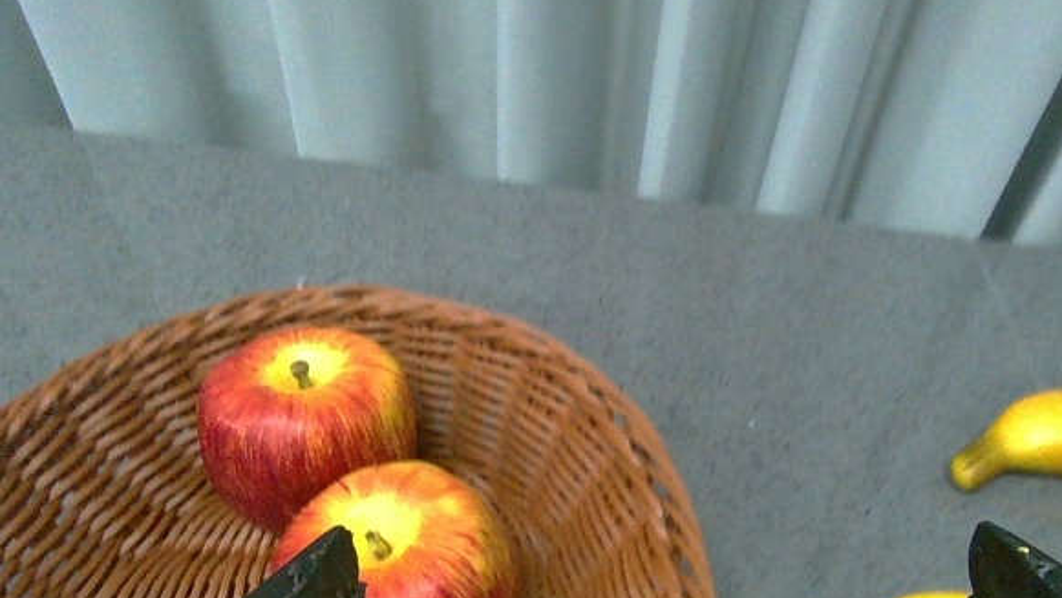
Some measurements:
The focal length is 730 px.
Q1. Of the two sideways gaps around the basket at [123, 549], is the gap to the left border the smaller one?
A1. yes

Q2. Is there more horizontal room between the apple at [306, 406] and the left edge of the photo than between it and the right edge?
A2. no

